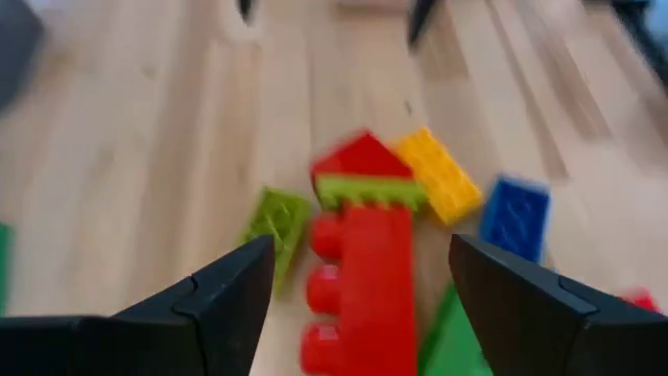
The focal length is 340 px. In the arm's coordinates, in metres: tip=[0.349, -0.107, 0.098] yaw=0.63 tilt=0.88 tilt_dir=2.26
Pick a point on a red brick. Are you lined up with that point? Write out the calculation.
Red brick: at (363, 274)
Where the gripper would land if lowered straight down: (368, 302)
Offset right in the image ~ -0.002 m
Offset up in the image ~ 0.015 m
Image right, in the arm's axes = (cos(yaw), sin(yaw)) = (cos(0.63), sin(0.63)) = (0.808, 0.589)
Image up, in the arm's axes = (-sin(yaw), cos(yaw)) = (-0.589, 0.808)
Move = offset right * image right + offset up * image up = -0.002 * (0.808, 0.589) + 0.015 * (-0.589, 0.808) = (-0.010, 0.011) m
New position = tip + move = (0.349, -0.107) + (-0.010, 0.011) = (0.339, -0.096) m
Length of the move = sqrt((-0.010)**2 + 0.011**2) = 0.015 m
Lined up (within 0.02 m)? 0.015 < 0.02, so yes
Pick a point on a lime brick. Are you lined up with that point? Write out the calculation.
Lime brick: at (278, 218)
Where the gripper would land if lowered straight down: (368, 302)
Offset right in the image ~ -0.054 m
Offset up in the image ~ 0.054 m
Image right, in the arm's axes = (cos(yaw), sin(yaw)) = (cos(0.63), sin(0.63)) = (0.808, 0.589)
Image up, in the arm's axes = (-sin(yaw), cos(yaw)) = (-0.589, 0.808)
Move = offset right * image right + offset up * image up = -0.054 * (0.808, 0.589) + 0.054 * (-0.589, 0.808) = (-0.075, 0.012) m
New position = tip + move = (0.349, -0.107) + (-0.075, 0.012) = (0.274, -0.095) m
Length of the move = sqrt((-0.075)**2 + 0.012**2) = 0.076 m
Lined up (within 0.02 m)? 0.076 >= 0.02, so no
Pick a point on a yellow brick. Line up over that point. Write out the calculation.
Yellow brick: at (440, 174)
Where the gripper would land if lowered straight down: (368, 302)
Offset right in the image ~ 0.050 m
Offset up in the image ~ 0.079 m
Image right, in the arm's axes = (cos(yaw), sin(yaw)) = (cos(0.63), sin(0.63)) = (0.808, 0.589)
Image up, in the arm's axes = (-sin(yaw), cos(yaw)) = (-0.589, 0.808)
Move = offset right * image right + offset up * image up = 0.050 * (0.808, 0.589) + 0.079 * (-0.589, 0.808) = (-0.006, 0.093) m
New position = tip + move = (0.349, -0.107) + (-0.006, 0.093) = (0.343, -0.014) m
Length of the move = sqrt((-0.006)**2 + 0.093**2) = 0.093 m
Lined up before moving (within 0.02 m)? 0.093 >= 0.02, so no
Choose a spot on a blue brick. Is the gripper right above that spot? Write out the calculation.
Blue brick: at (514, 215)
Where the gripper would land if lowered straight down: (368, 302)
Offset right in the image ~ 0.090 m
Offset up in the image ~ 0.050 m
Image right, in the arm's axes = (cos(yaw), sin(yaw)) = (cos(0.63), sin(0.63)) = (0.808, 0.589)
Image up, in the arm's axes = (-sin(yaw), cos(yaw)) = (-0.589, 0.808)
Move = offset right * image right + offset up * image up = 0.090 * (0.808, 0.589) + 0.050 * (-0.589, 0.808) = (0.043, 0.093) m
New position = tip + move = (0.349, -0.107) + (0.043, 0.093) = (0.392, -0.014) m
Length of the move = sqrt(0.043**2 + 0.093**2) = 0.102 m
Lined up (within 0.02 m)? 0.102 >= 0.02, so no
